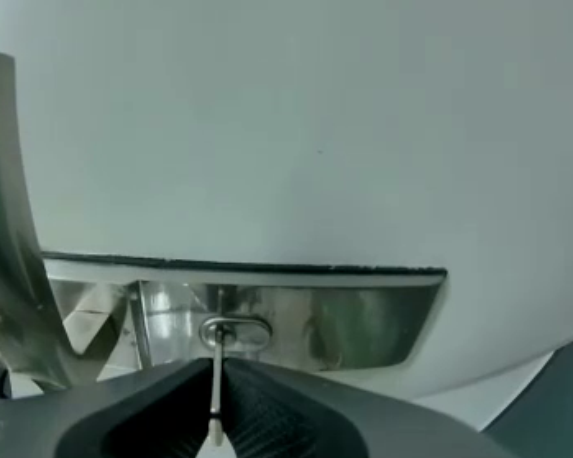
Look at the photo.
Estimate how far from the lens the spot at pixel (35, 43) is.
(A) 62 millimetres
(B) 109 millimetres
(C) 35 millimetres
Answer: A
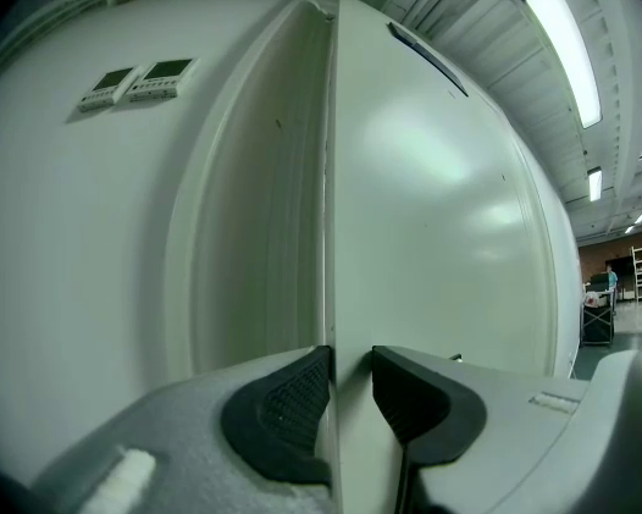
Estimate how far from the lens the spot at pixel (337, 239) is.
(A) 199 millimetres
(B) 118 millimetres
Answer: B
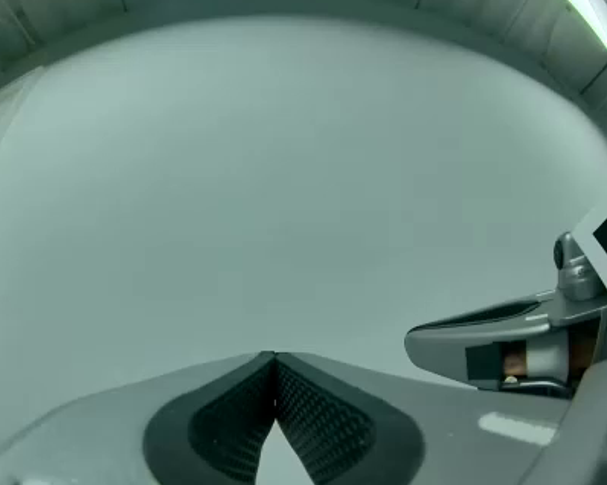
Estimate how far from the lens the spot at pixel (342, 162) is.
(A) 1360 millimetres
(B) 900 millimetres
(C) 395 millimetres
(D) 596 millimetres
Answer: C
